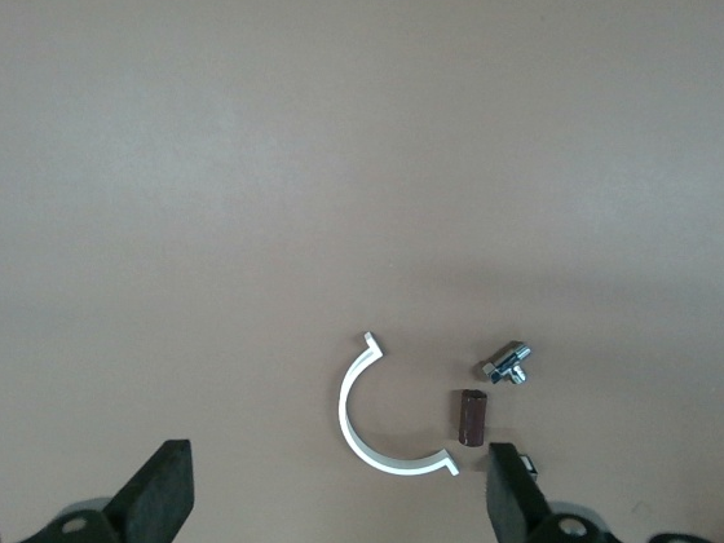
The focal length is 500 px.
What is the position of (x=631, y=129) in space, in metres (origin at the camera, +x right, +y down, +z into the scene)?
(0.307, -0.161, 0.564)

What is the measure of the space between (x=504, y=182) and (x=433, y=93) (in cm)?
12.8

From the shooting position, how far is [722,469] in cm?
61.8

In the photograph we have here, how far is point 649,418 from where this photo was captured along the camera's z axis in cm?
60.8

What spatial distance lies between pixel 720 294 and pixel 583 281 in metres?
0.170

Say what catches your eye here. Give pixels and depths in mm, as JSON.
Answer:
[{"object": "white curved clip", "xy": [347, 422], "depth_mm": 583}]

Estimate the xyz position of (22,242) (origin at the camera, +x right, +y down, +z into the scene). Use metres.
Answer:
(-0.386, -0.033, 0.573)

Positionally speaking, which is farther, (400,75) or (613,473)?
(613,473)

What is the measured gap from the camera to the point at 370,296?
1.919ft

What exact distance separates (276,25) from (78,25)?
21.3 cm

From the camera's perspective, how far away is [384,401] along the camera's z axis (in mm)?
600

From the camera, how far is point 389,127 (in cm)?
56.1

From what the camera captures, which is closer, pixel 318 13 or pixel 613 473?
pixel 318 13

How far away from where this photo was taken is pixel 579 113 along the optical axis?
0.561 metres

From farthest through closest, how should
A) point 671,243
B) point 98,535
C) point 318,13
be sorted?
1. point 671,243
2. point 318,13
3. point 98,535

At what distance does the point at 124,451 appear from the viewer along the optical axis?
605mm

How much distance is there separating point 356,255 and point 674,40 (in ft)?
1.407

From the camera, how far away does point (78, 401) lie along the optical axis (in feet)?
1.960
